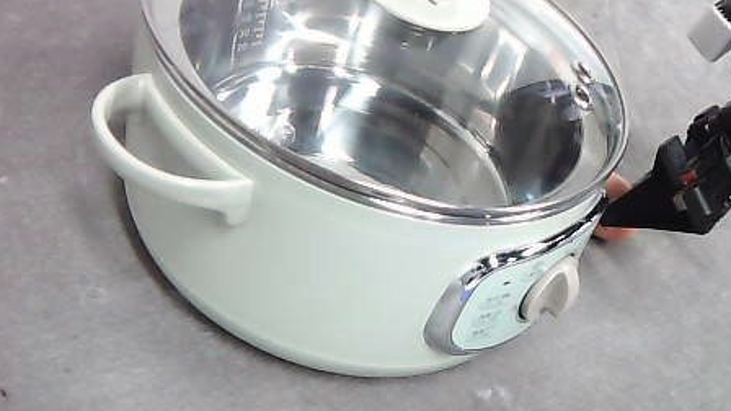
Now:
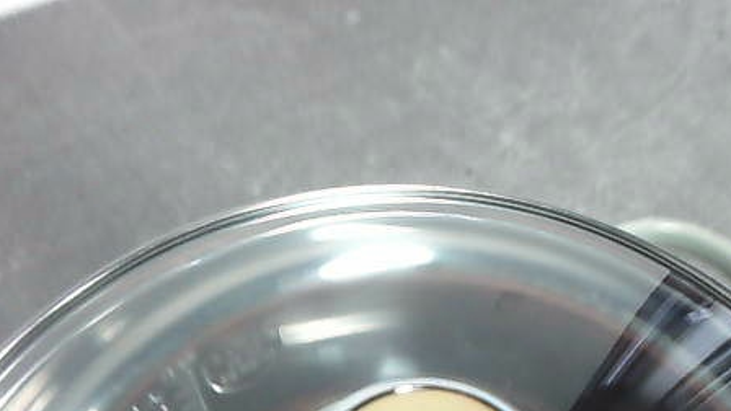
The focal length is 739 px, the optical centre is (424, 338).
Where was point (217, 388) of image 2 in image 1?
out of view
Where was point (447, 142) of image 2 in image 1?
hidden
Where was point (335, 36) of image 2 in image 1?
out of view
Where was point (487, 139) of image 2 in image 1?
hidden
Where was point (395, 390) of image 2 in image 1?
out of view
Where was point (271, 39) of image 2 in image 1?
out of view
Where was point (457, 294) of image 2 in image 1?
out of view
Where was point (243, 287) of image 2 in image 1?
out of view
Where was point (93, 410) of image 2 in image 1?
out of view
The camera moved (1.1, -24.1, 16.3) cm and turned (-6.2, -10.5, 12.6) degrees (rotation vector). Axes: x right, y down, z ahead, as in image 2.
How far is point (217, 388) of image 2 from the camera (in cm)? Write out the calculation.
Match in image 1: out of view, so can't triangulate
Depth by eye ≈ 19.0 cm
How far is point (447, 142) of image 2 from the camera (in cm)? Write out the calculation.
Match in image 1: hidden, so can't triangulate
Depth by eye ≈ 44.3 cm
